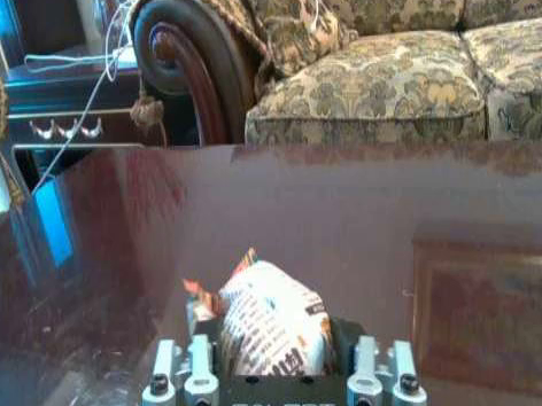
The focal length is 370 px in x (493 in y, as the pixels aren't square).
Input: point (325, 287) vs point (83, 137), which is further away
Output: Point (83, 137)
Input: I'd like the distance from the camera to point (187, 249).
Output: 0.327 meters
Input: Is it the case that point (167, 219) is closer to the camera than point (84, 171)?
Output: Yes
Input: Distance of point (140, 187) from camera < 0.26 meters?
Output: No
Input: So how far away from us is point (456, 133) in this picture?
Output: 0.750 meters
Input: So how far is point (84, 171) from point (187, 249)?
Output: 0.268 meters
